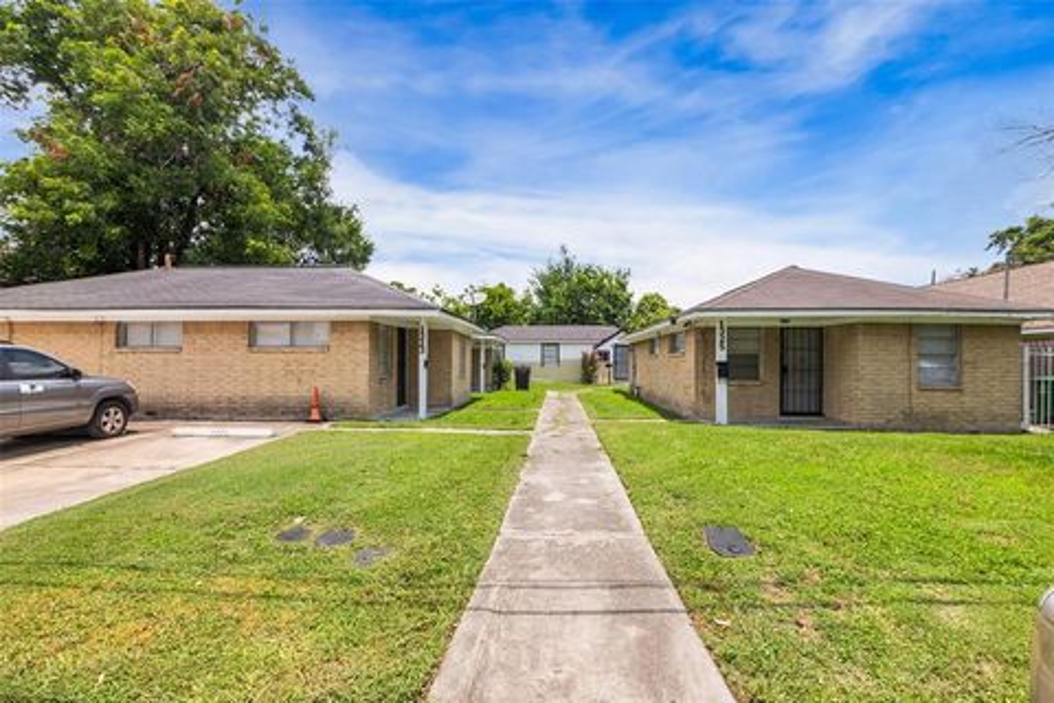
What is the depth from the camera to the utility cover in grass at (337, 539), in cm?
473.8
